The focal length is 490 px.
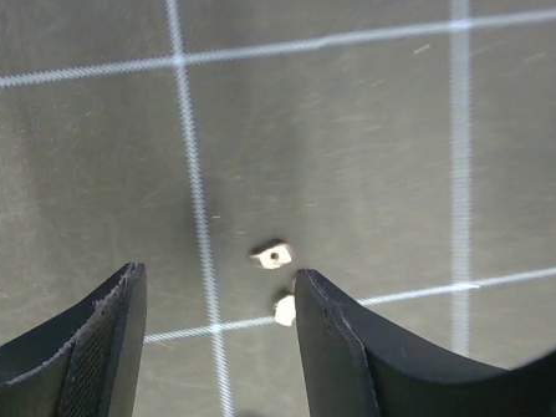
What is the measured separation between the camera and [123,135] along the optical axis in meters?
0.18

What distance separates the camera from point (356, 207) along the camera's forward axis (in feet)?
0.67

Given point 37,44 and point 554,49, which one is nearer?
point 37,44

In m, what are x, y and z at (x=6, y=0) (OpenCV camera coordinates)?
(-0.094, -0.072, 0.162)

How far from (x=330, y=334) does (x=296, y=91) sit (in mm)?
113

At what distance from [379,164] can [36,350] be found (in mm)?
154

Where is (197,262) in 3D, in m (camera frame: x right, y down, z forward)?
(-0.033, 0.022, 0.196)

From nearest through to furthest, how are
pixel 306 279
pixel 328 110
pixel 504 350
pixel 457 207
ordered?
pixel 306 279, pixel 328 110, pixel 457 207, pixel 504 350

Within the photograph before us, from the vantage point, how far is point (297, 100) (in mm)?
190

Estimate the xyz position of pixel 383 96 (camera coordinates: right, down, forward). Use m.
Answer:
(0.041, -0.044, 0.197)

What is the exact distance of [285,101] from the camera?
0.621 ft

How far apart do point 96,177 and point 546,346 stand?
0.714 ft

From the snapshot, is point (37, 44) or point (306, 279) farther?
point (37, 44)

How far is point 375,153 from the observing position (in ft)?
0.66

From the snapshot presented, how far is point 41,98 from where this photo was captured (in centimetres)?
17.1

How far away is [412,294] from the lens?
21.9 centimetres

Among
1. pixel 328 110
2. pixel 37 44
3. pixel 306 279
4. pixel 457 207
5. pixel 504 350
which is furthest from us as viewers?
pixel 504 350

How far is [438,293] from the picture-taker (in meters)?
0.22

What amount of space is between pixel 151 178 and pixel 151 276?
4.0cm

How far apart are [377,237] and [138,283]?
0.11 meters

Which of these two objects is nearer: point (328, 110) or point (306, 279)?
point (306, 279)

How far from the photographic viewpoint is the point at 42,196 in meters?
0.18

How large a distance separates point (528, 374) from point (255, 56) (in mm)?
160
